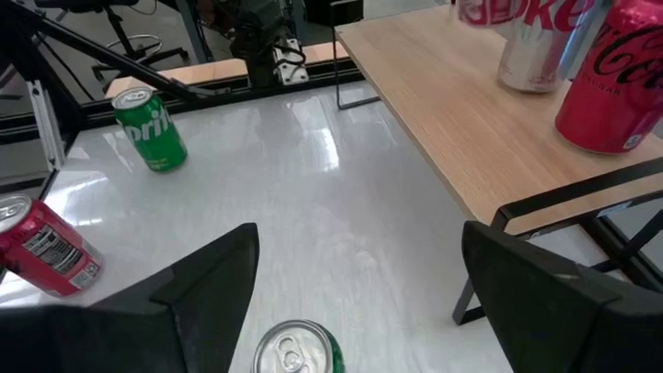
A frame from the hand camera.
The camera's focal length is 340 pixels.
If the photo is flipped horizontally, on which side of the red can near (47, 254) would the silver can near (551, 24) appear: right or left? left
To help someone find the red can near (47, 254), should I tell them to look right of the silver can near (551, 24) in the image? no
